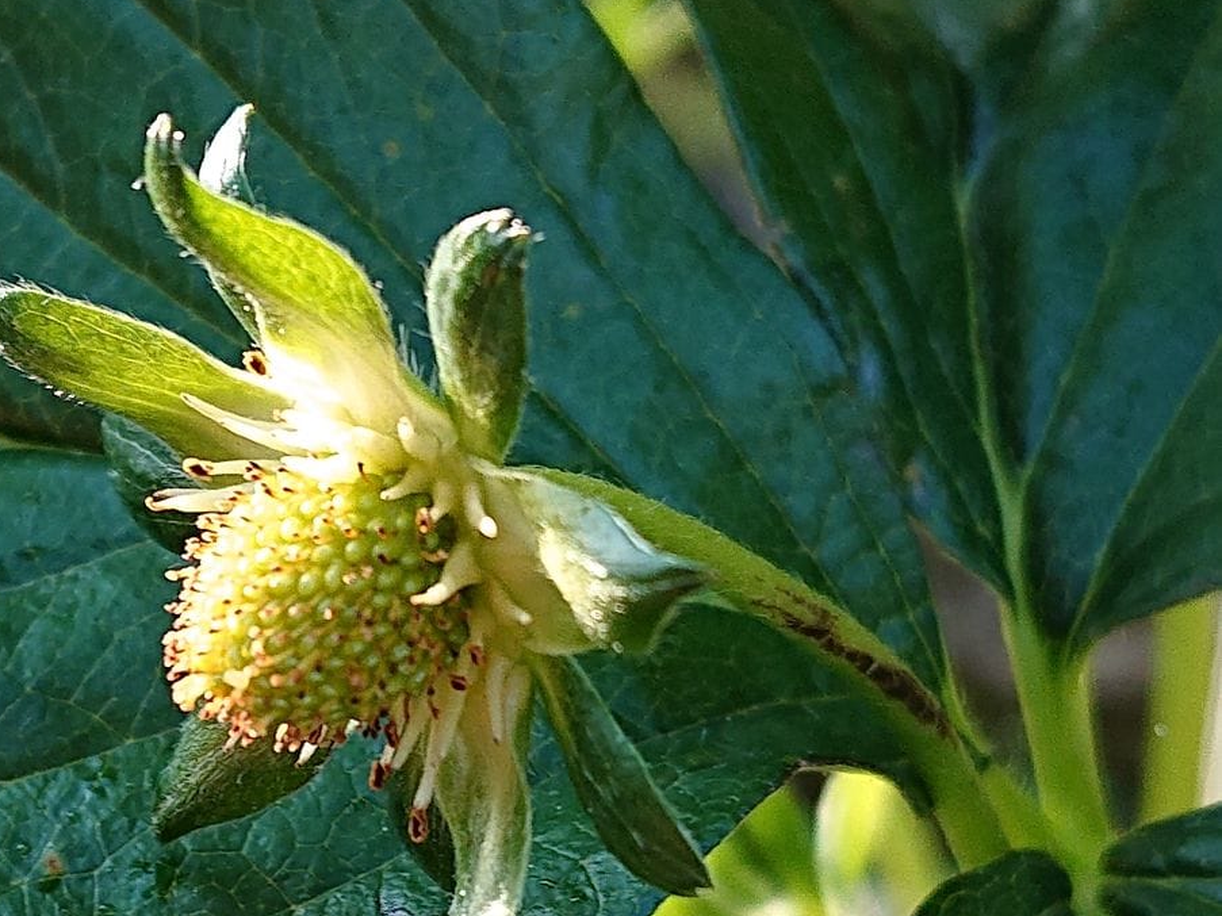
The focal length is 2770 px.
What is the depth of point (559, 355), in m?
0.097
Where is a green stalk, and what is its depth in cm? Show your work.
Location: (838, 654)
Endpoints: (546, 468), (1007, 842)
Apparent size = sqrt((1007 - 546)^2 + (842 - 468)^2) = 594 px
Real size: about 1.8 cm
Distance = focal length * real size / apparent size = 2770 * 1.8 / 594 = 8.4 cm
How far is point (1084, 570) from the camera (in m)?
0.104
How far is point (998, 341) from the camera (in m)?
0.105
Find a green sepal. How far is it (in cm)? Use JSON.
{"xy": [483, 862], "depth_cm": 8.2}
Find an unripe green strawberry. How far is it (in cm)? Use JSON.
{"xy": [311, 612], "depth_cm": 8.3}
